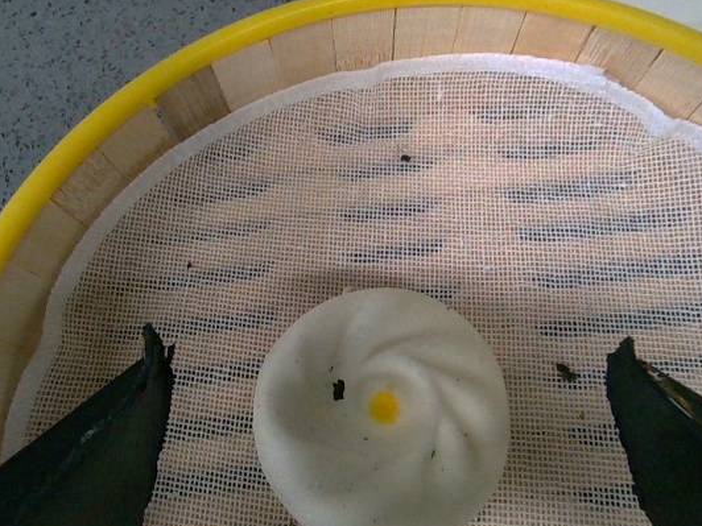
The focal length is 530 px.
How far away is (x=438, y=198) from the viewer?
155 mm

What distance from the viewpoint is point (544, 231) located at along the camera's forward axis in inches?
5.92

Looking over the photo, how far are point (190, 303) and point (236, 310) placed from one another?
0.013 metres

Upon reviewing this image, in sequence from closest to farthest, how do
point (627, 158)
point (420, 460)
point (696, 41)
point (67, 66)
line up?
point (420, 460), point (696, 41), point (627, 158), point (67, 66)

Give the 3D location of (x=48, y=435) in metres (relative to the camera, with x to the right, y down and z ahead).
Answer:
(-0.043, 0.024, 0.073)

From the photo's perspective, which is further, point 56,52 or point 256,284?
point 56,52

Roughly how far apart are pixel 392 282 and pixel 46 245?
0.089 metres

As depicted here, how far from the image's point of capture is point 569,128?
155 mm

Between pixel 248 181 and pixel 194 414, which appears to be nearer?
pixel 194 414

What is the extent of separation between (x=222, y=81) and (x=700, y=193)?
132 mm

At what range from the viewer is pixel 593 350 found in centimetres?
13.7

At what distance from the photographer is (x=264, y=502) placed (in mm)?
126

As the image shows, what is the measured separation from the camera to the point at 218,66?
137 mm

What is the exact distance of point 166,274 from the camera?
14.7 cm

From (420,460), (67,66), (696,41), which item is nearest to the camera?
(420,460)

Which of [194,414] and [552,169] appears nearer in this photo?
[194,414]

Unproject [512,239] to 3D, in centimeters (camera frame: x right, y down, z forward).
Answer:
(4.6, -0.7, 15.1)

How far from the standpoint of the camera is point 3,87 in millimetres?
210

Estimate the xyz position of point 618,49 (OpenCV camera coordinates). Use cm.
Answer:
(7.0, -5.6, 13.8)

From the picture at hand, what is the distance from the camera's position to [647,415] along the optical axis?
8.9cm

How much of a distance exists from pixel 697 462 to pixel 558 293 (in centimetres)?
6.8

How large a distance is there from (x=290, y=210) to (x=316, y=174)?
0.013 meters

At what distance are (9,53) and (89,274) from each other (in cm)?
14.2
